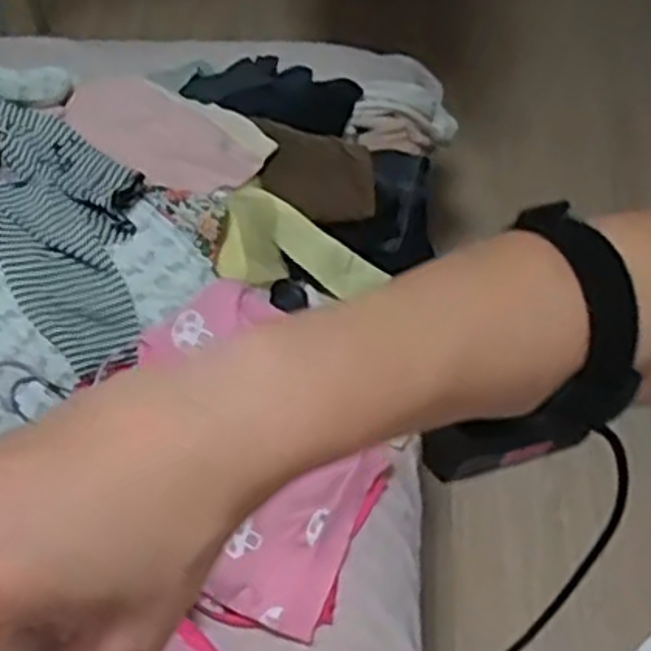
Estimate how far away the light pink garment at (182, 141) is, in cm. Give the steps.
Opposite edges: (68, 99), (258, 172)
Physical size: about 25.9 cm
Apparent size = sqrt((258 - 68)^2 + (172 - 99)^2) = 204 px
Focal length: about 880 px
Distance from the camera = focal length * physical size / apparent size = 880 * 25.9 / 204 = 111.7 cm
